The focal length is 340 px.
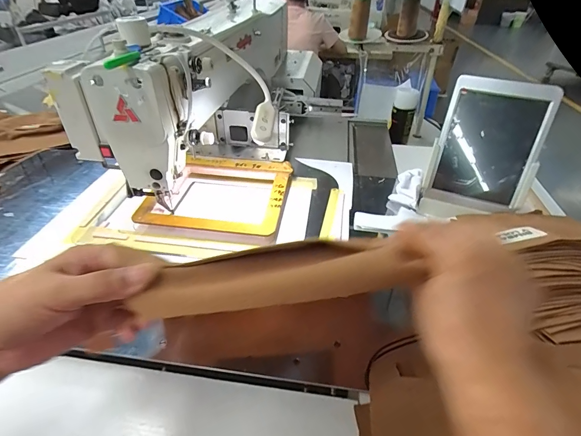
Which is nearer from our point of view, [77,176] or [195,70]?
[195,70]

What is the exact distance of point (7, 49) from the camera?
5.396 ft

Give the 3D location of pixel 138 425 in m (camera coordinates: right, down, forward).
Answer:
(-0.161, 0.221, 0.360)

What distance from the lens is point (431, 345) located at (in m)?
0.223

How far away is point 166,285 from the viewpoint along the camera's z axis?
0.763ft

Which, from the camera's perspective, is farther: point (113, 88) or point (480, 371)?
point (113, 88)

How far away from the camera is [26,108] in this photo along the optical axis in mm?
1135

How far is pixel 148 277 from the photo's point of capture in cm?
23.1

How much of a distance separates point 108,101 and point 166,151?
8.8 cm

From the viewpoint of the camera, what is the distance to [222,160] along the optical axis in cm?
68.0

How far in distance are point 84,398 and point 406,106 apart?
92.7 cm

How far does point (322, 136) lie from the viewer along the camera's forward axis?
35.25 inches

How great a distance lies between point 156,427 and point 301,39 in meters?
1.958

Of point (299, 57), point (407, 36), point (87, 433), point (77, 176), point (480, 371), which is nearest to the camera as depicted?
point (480, 371)

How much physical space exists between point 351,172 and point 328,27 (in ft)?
5.086

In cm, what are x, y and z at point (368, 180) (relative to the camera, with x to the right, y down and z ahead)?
(16.4, -7.8, 70.6)

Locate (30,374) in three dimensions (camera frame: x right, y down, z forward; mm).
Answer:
(-290, 175, 376)

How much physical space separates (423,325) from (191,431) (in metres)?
0.279

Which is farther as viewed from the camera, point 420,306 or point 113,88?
point 113,88

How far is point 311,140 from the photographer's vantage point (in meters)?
0.887

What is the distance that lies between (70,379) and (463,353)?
16.05 inches

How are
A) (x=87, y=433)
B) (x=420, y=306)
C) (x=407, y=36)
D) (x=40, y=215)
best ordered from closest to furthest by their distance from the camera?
(x=420, y=306) → (x=87, y=433) → (x=40, y=215) → (x=407, y=36)

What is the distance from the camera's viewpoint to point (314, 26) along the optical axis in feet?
6.012
